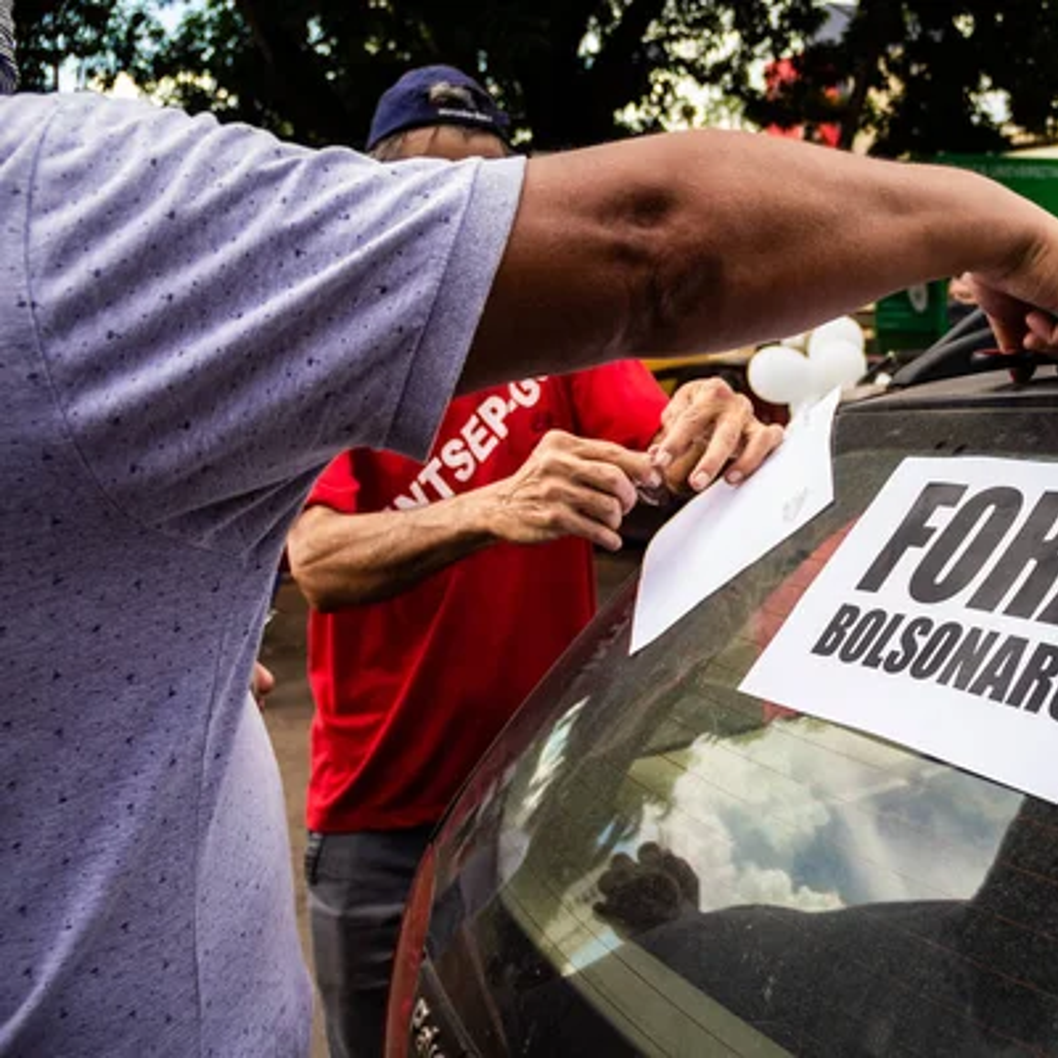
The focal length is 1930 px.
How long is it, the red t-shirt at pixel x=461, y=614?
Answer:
~1.9 ft
